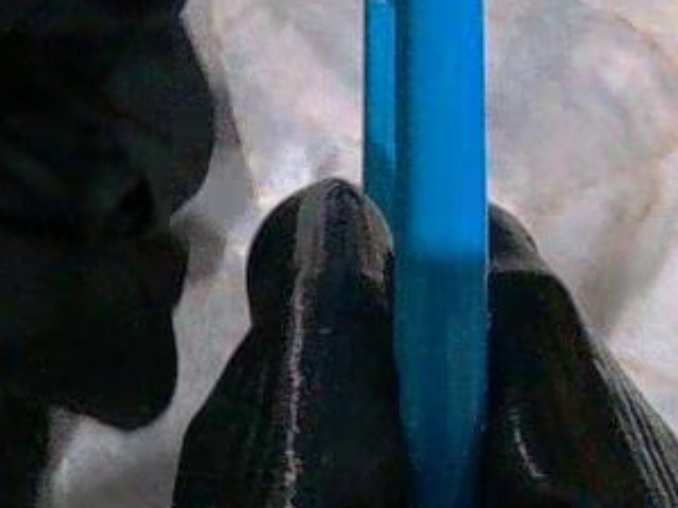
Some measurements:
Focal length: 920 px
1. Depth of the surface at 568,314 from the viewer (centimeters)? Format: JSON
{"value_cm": 7.0}
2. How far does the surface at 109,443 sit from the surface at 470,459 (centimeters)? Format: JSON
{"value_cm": 59.8}
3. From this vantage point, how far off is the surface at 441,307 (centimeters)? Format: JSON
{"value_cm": 6.7}
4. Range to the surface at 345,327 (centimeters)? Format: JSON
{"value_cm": 6.8}
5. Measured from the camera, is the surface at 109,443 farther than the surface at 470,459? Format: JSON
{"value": true}
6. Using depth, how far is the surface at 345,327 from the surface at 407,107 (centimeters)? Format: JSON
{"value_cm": 1.8}
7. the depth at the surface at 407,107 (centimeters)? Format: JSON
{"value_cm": 7.1}
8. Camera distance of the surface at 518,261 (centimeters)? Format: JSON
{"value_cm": 7.4}
